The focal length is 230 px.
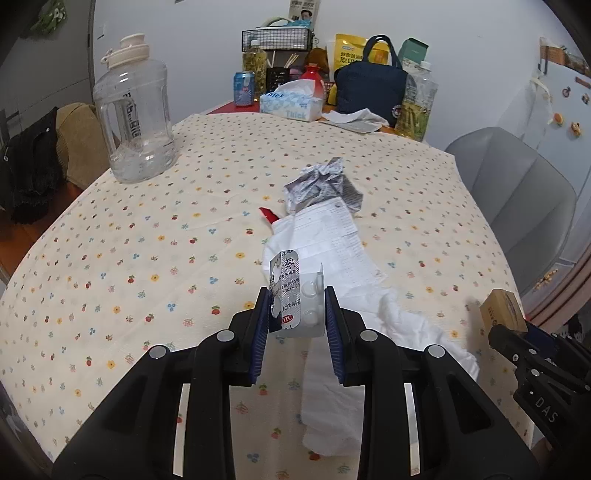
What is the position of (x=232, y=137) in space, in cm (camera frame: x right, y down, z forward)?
(-12.2, -20.0, 39.8)

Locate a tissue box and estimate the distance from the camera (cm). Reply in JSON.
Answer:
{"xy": [292, 105], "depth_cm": 46.3}

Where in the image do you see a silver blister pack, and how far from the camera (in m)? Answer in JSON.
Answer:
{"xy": [292, 288], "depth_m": 0.107}

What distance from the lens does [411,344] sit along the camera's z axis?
0.130m

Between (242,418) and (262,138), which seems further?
(262,138)

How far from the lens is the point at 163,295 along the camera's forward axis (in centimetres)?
16.0

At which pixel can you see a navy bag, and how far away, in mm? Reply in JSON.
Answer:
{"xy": [370, 88], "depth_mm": 509}

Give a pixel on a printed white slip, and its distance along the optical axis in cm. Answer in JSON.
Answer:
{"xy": [325, 236], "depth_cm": 19.5}

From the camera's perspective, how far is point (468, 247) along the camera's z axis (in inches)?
9.09

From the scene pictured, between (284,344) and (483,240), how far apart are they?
0.303m

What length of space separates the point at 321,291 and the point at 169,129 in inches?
13.31

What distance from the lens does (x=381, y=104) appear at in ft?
1.737

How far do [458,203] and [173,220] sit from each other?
41.4cm

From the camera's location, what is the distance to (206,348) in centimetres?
6.7

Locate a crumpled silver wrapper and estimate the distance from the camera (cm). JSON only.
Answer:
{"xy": [321, 185], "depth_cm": 19.8}

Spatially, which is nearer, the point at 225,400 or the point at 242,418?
the point at 225,400

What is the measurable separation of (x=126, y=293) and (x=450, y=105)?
119.5cm

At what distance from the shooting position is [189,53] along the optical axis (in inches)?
28.41

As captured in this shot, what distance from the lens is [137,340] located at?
12.9cm

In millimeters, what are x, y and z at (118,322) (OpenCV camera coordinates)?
(-143, 68, 134)

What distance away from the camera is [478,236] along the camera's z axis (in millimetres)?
249

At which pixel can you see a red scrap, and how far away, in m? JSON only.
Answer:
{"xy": [267, 214], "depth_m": 0.214}
